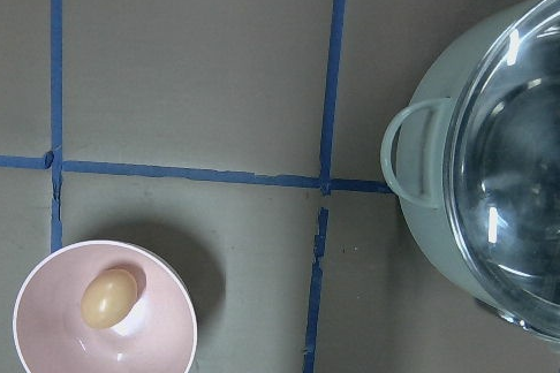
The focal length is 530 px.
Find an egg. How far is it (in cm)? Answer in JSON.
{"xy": [110, 297], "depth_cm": 45.5}
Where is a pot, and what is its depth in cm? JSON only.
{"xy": [501, 143], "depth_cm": 42.4}
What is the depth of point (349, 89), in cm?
46.1
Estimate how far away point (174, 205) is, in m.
0.48
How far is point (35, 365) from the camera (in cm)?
44.0
